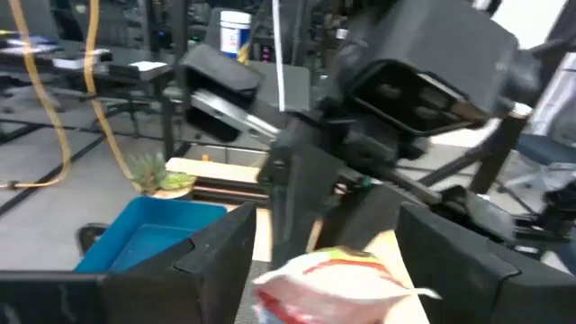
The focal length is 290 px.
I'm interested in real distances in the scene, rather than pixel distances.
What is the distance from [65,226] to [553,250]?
212.9 cm

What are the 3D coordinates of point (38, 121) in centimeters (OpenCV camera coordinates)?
(-244.8, -42.9, 279.6)

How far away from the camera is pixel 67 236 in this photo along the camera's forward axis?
1561 millimetres

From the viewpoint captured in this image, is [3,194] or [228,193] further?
[3,194]

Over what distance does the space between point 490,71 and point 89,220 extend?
6.726 ft

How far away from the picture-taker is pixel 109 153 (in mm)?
2385

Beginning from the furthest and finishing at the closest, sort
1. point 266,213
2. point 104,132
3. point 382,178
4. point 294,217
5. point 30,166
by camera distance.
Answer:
point 104,132 → point 30,166 → point 266,213 → point 382,178 → point 294,217

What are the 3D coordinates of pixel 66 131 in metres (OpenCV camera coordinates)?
(-2.047, -0.305, 2.630)

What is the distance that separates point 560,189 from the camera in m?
0.684

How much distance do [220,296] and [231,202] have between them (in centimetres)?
63.4

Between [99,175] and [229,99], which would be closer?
[229,99]

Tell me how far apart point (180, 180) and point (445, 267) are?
608 millimetres

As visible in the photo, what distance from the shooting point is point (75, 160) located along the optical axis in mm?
2231

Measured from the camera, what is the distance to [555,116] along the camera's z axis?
102.92 inches

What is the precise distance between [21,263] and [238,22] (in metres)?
1.521

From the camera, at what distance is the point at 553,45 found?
20.60 inches

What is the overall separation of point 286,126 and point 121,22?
3632 mm

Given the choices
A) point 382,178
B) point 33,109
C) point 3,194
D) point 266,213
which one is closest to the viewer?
point 382,178

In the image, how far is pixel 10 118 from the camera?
2797mm

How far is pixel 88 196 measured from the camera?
1870mm

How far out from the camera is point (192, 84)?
0.144 meters

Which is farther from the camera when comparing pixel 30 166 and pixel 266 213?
pixel 30 166

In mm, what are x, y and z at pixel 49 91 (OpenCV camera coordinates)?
(-2569, -789, 3076)
